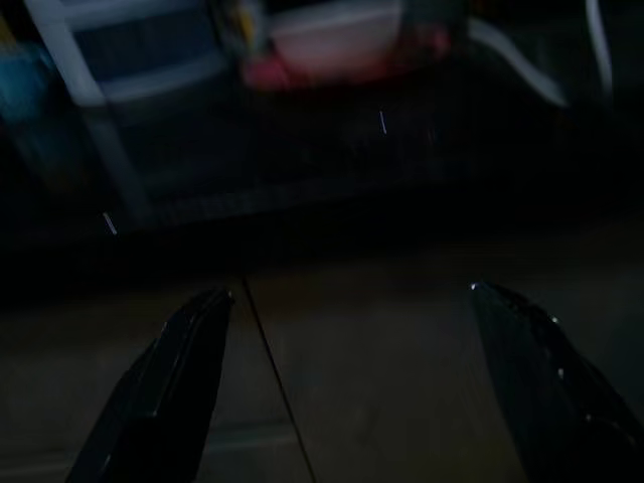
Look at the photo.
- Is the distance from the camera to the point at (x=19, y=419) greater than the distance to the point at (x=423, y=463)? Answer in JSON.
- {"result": false}
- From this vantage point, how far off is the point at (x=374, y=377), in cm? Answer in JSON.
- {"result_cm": 32.5}
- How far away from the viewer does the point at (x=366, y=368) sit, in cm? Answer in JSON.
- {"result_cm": 31.9}
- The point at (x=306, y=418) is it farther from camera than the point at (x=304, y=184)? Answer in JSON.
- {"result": true}
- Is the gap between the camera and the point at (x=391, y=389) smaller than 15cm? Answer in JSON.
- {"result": false}
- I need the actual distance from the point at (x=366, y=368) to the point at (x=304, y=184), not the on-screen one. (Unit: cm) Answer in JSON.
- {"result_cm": 16.9}
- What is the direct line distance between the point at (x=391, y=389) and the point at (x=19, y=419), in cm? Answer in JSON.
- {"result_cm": 31.2}
